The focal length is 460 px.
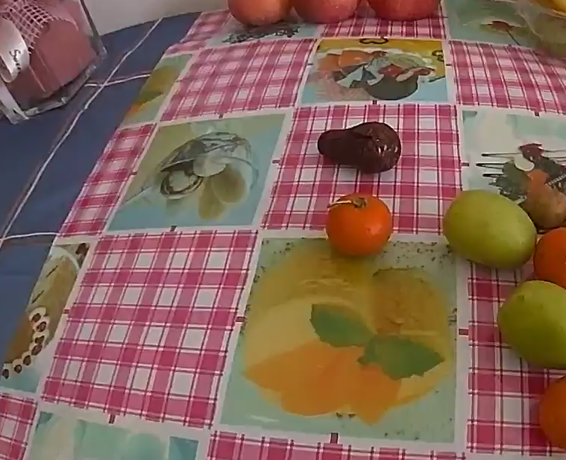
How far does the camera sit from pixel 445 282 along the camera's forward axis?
23.6 centimetres

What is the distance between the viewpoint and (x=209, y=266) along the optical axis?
0.909ft

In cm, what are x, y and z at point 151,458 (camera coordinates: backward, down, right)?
(-20.7, 11.3, -7.1)

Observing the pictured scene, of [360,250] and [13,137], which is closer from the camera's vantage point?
[360,250]

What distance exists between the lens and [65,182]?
38.1 centimetres

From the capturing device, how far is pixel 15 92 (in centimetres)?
46.4

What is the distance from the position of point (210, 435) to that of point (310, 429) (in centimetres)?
5.1

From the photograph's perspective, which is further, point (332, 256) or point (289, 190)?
point (289, 190)

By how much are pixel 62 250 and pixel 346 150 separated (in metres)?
0.219

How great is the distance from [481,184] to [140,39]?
0.476m

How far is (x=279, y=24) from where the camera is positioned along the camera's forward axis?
48.4cm

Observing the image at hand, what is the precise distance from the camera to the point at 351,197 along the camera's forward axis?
0.246 metres

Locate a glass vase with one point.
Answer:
(19, 17)

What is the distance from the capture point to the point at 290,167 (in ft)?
1.043

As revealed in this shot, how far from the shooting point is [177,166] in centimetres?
34.9

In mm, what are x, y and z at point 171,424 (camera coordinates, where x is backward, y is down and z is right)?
(-216, 98, -60)

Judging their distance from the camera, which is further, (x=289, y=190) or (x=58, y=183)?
(x=58, y=183)

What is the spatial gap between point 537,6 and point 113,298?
414 mm
